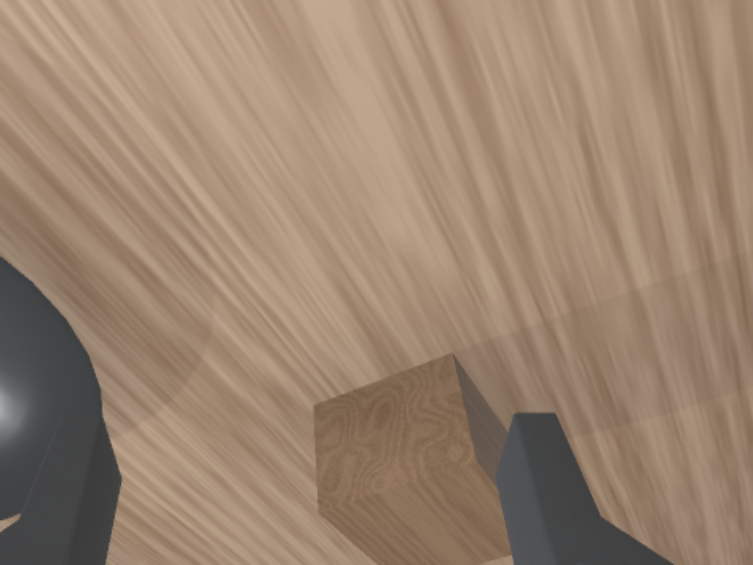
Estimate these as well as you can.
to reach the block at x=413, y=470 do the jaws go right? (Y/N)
Y
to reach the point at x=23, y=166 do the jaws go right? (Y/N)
N
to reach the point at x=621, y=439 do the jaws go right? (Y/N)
Y
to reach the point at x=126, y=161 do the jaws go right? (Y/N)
N
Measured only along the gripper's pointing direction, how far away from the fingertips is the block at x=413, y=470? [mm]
approx. 71 mm
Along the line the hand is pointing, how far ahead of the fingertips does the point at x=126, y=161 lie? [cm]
approx. 10.8 cm
